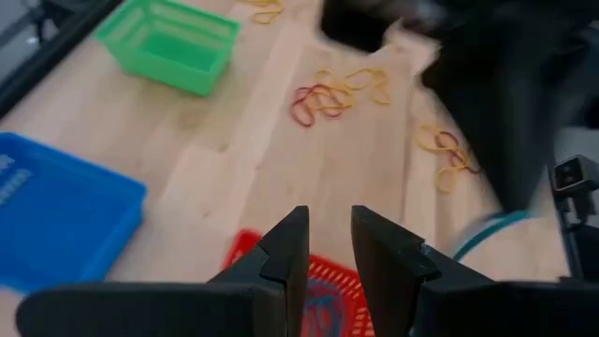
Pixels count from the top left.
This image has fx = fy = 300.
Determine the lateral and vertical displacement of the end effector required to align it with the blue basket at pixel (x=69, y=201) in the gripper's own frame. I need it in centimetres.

To line the gripper up with the blue basket at pixel (x=69, y=201) in its own frame, it should move 25.6 cm to the left and 8.3 cm down.

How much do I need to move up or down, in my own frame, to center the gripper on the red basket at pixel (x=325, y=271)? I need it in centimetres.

Target offset 13.5 cm down.

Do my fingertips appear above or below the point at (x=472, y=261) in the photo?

The fingertips appear above the point at (x=472, y=261) in the photo.

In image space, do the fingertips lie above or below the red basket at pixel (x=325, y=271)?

The fingertips appear above the red basket at pixel (x=325, y=271) in the photo.

